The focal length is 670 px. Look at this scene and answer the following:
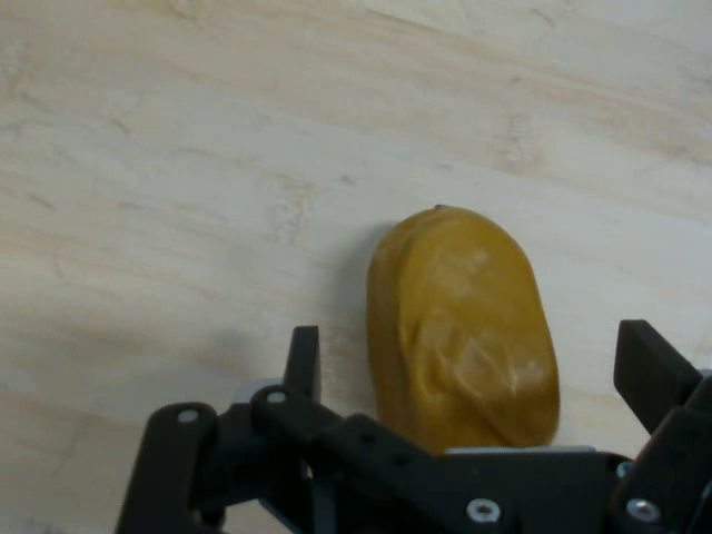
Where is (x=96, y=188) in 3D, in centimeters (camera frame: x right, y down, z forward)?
(-8.7, -2.6, 22.5)

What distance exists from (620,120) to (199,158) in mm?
153

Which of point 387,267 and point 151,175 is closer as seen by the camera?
point 387,267

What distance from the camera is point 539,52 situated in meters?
0.253

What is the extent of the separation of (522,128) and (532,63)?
26 millimetres

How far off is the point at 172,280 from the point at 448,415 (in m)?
0.102

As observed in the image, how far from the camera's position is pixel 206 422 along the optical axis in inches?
4.99

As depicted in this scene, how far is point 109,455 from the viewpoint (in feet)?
0.689

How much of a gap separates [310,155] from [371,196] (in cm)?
2.6

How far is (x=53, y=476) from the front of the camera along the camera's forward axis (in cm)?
20.7

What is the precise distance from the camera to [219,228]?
0.745 feet

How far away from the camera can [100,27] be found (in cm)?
23.7

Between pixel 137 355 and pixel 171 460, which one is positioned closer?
pixel 171 460

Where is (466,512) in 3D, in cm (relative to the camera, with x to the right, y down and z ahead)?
(1.5, 3.4, 9.4)

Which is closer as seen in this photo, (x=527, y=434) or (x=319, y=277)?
(x=527, y=434)

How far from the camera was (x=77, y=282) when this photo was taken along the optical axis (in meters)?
0.219

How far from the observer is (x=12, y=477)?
206 millimetres
